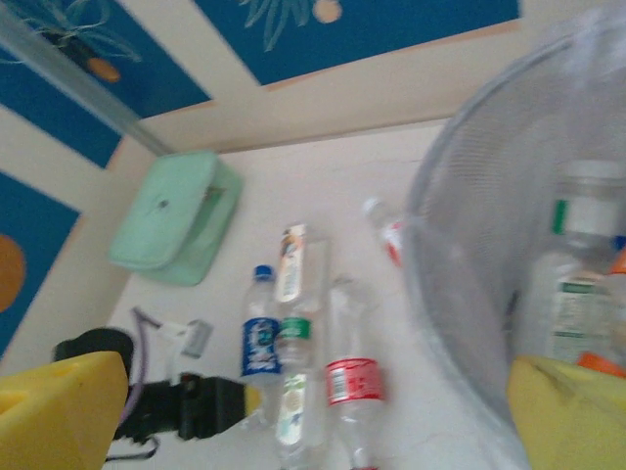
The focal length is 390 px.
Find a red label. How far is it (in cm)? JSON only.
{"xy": [353, 379], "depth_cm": 42.8}
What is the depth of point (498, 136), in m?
0.256
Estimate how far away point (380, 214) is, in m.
0.529
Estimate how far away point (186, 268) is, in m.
0.687
